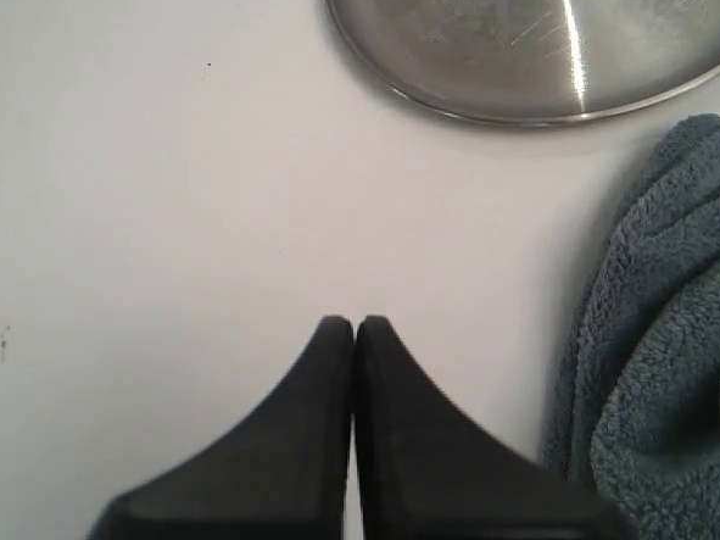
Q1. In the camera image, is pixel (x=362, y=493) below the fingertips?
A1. Yes.

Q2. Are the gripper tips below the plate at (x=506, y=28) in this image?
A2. Yes.

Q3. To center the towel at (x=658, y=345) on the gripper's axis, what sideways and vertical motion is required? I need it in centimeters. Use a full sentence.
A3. The alignment correction needed for the towel at (x=658, y=345) in the gripper frame is 10.3 centimeters to the right and 3.5 centimeters down.

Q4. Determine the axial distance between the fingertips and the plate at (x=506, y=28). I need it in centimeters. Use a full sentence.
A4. For the fingertips to be even with the plate at (x=506, y=28), the arm must advance 23.4 centimeters.

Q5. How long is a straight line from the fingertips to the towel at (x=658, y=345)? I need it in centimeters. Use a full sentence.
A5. The distance from the fingertips to the towel at (x=658, y=345) is 13.1 centimeters.

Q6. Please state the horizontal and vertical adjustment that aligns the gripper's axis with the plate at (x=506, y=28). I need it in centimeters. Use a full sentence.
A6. To center the plate at (x=506, y=28) on the tool axis, the gripper moves 8.6 centimeters to the right and 5.9 centimeters up.

